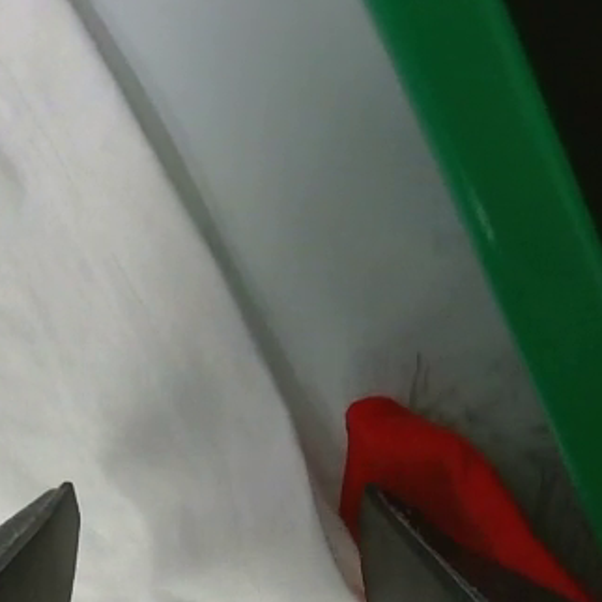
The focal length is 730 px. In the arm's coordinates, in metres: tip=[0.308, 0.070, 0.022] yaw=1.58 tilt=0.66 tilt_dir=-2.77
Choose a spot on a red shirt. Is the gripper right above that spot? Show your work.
Red shirt: at (440, 475)
Going straight down, the gripper lands at: (232, 489)
Gap right in the image: about 0.043 m
Gap up in the image: about 0.010 m
Image right, in the arm's axes = (cos(yaw), sin(yaw)) = (cos(1.58), sin(1.58)) = (-0.009, 1.000)
Image up, in the arm's axes = (-sin(yaw), cos(yaw)) = (-1.000, -0.009)
Move = gap right * image right + gap up * image up = 0.043 * (-0.009, 1.000) + 0.010 * (-1.000, -0.009) = (-0.010, 0.043) m
New position = tip + move = (0.308, 0.070) + (-0.010, 0.043) = (0.298, 0.113) m
Distance to move = sqrt((-0.010)^2 + 0.043^2) = 0.044 m
Lined up (within 0.02 m)? 0.044 >= 0.02, so no
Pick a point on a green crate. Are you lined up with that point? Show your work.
Green crate: at (531, 279)
Going straight down, the gripper lands at: (232, 489)
Gap right in the image: about 0.049 m
Gap up in the image: about 0.051 m
Image right, in the arm's axes = (cos(yaw), sin(yaw)) = (cos(1.58), sin(1.58)) = (-0.009, 1.000)
Image up, in the arm's axes = (-sin(yaw), cos(yaw)) = (-1.000, -0.009)
Move = gap right * image right + gap up * image up = 0.049 * (-0.009, 1.000) + 0.051 * (-1.000, -0.009) = (-0.051, 0.049) m
New position = tip + move = (0.308, 0.070) + (-0.051, 0.049) = (0.257, 0.119) m
Distance to move = sqrt((-0.051)^2 + 0.049^2) = 0.071 m
Lined up (within 0.02 m)? 0.071 >= 0.02, so no
